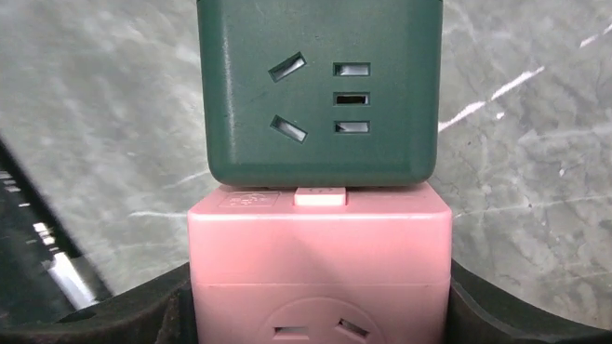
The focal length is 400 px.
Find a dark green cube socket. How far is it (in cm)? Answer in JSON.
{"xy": [317, 84], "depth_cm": 8.9}
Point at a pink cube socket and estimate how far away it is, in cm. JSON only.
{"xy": [320, 288], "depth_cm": 8.9}
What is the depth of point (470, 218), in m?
0.177
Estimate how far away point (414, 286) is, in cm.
9.0
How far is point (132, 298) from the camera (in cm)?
8.6
